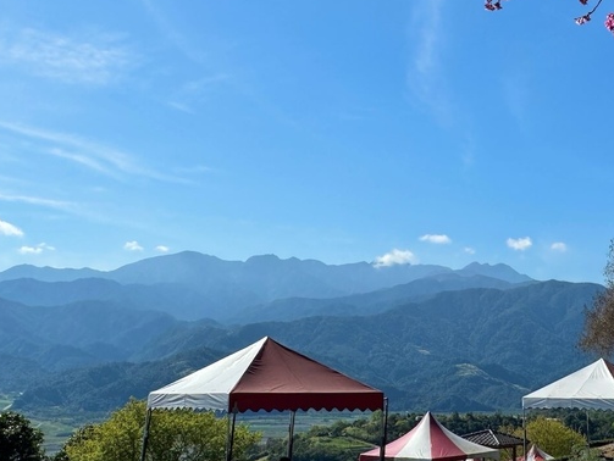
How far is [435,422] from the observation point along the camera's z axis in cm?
2787

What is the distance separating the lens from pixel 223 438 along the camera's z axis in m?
44.4

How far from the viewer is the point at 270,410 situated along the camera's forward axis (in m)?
13.8

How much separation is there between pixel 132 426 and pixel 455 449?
20617mm

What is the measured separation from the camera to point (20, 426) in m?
36.9

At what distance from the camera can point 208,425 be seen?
44.3 metres

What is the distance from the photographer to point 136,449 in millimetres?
40281

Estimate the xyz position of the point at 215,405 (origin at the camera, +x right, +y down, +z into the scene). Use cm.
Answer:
(-155, 313, 1335)

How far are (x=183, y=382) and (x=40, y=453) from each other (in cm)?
2659

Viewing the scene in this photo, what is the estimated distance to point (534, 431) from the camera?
55814 millimetres

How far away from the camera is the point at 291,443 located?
16.5 meters

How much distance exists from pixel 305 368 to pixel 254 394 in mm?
1587

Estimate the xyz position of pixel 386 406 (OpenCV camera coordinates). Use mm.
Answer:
(1554, 3252, 13059)

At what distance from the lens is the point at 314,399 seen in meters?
13.8

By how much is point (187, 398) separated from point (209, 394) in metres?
0.49

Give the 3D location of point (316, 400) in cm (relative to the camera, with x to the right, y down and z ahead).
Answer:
(29, 326, 1386)
